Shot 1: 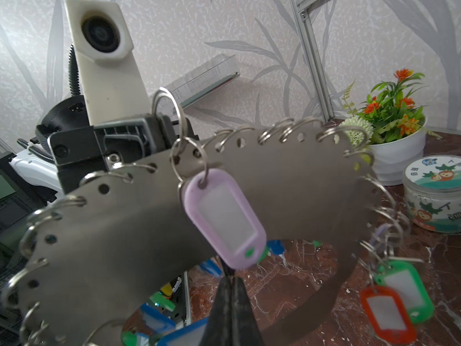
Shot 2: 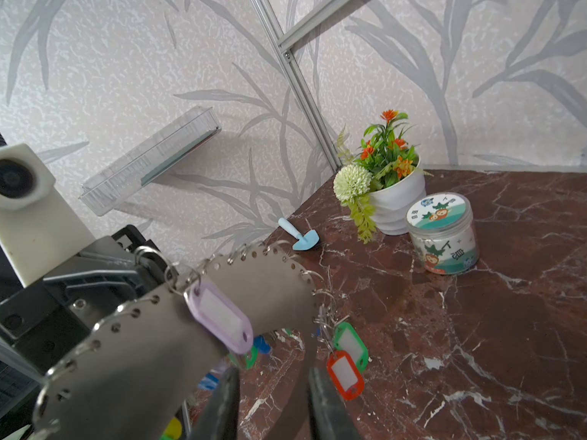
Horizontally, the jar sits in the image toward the right.
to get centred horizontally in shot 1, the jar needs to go left.
